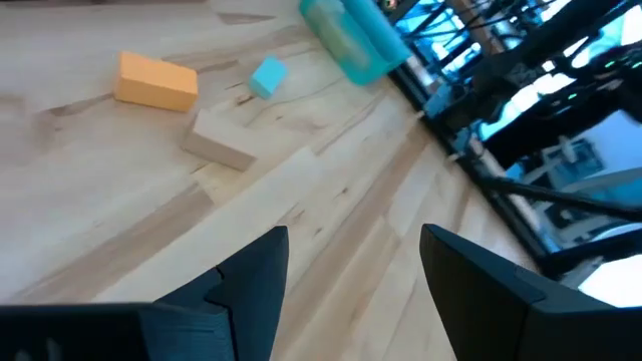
[request] Should the camera swing left or right to carry the orange block @ (155, 80) away from the centre of the view?
[reply] right
[request] Does a band rising from the image's bottom edge touch the tan block @ (219, 144) before it touches the orange block @ (155, 80)?
[reply] yes
[request] Turn the image a quarter turn anticlockwise: which of the orange block @ (155, 80) or the tan block @ (219, 144) is then nearer the right-hand edge?
[reply] the tan block
[request] If this image were split down the middle into two tiles, which tile would hold the orange block @ (155, 80), right or left?
[reply] left
[request] To close the horizontal gap between the tan block @ (219, 144) and the gripper by moving only the gripper, should it be shifted left or right?
[reply] left
